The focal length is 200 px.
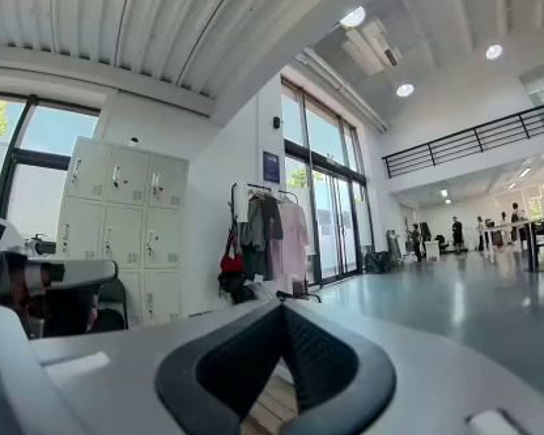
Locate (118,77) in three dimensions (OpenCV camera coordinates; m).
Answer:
(-1.627, -1.404, 1.483)

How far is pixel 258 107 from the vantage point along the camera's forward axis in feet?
9.184

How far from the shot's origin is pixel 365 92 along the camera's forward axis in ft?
16.616

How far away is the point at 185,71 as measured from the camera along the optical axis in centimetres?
169.5

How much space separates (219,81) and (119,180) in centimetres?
151.4

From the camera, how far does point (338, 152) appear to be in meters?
4.771

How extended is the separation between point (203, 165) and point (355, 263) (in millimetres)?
3910

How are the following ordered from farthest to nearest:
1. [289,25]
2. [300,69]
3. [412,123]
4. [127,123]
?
[412,123]
[300,69]
[127,123]
[289,25]

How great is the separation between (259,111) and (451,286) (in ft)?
13.593

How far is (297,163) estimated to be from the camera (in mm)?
3658

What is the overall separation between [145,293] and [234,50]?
7.210 ft

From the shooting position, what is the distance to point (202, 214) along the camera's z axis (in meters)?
2.055

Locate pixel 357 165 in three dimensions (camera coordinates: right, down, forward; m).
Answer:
(2.528, -1.534, 5.387)

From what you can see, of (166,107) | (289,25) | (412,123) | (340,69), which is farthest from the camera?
(412,123)

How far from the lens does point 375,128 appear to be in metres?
6.108

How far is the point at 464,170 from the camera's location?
161.04 inches

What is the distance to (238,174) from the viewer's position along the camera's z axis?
2416 millimetres

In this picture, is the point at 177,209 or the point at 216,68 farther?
the point at 216,68

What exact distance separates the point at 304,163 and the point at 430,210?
5.280 meters

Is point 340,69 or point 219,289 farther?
point 340,69

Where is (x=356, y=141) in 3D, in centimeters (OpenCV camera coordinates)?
(264.7, -237.8, 561.2)

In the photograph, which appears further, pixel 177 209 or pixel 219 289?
pixel 219 289

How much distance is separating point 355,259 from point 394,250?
159.8 cm
